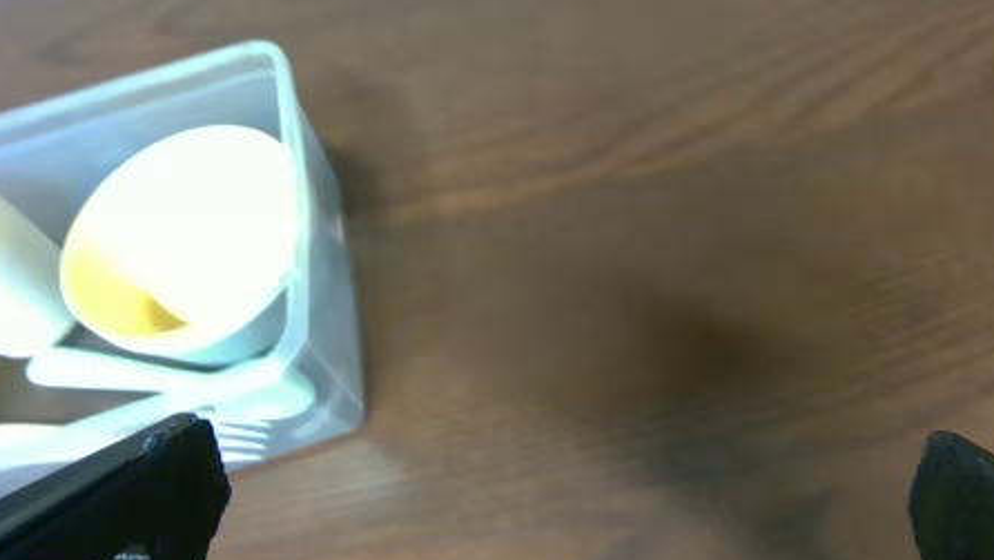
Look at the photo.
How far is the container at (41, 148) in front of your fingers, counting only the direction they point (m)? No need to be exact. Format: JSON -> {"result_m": 0.27}
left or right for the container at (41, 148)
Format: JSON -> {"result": "left"}
